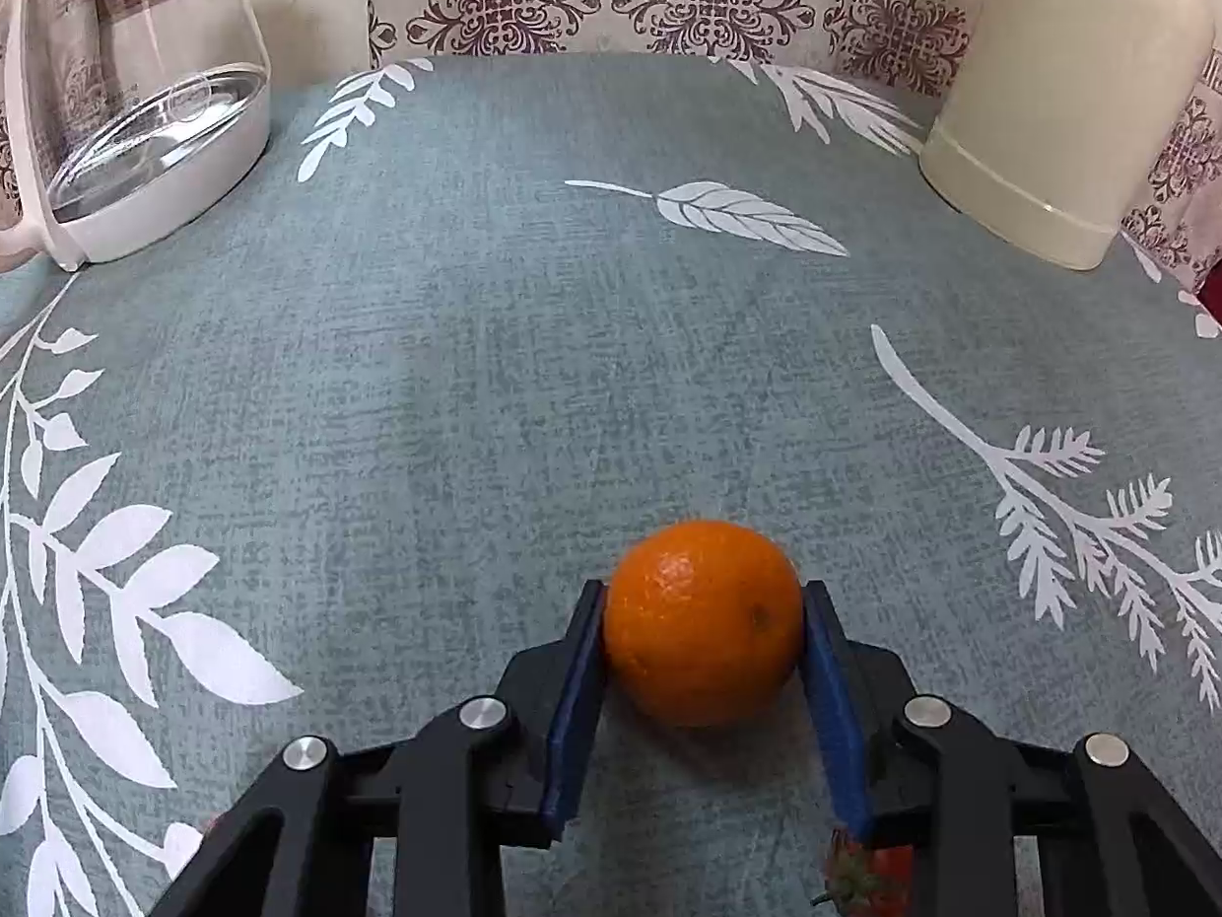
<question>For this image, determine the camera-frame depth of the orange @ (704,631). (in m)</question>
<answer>About 0.096m</answer>
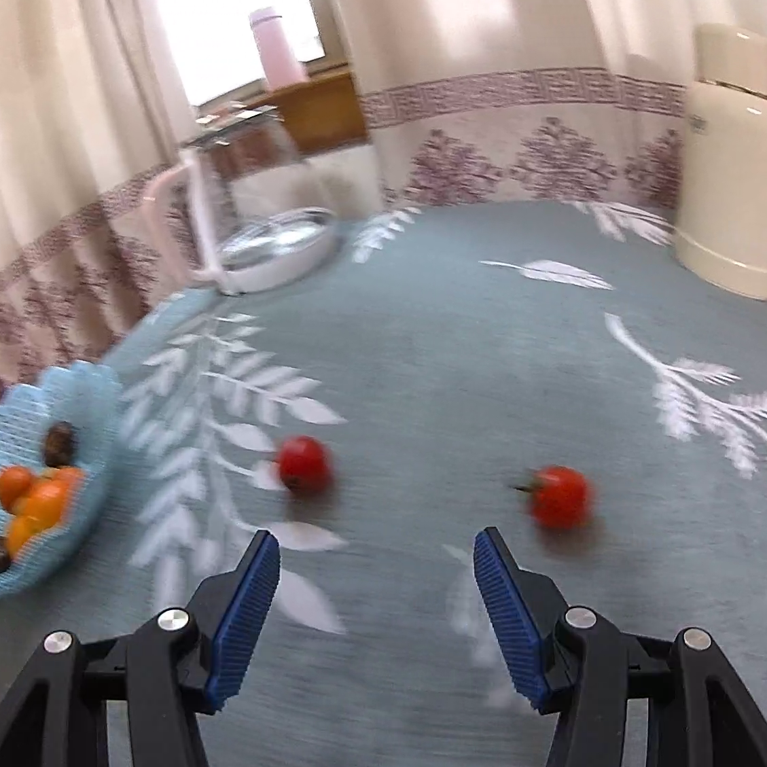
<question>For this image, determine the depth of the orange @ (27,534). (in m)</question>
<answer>About 0.164m</answer>
